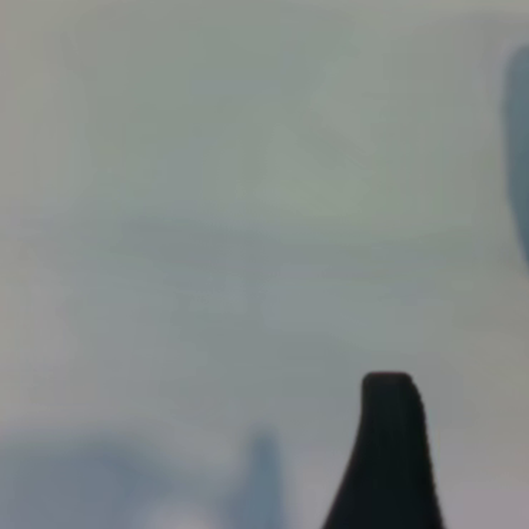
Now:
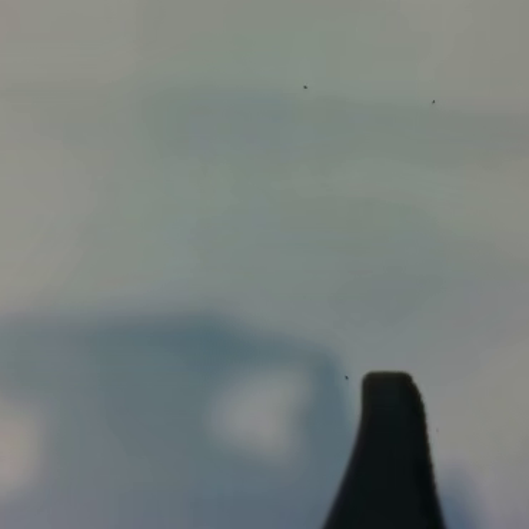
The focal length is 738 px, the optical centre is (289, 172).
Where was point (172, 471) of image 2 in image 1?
out of view
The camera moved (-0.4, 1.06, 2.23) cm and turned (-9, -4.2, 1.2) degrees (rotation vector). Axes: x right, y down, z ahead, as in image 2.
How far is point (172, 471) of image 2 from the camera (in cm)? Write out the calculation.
In image 1: out of view, so can't triangulate
Estimated depth ~ 23.2 cm
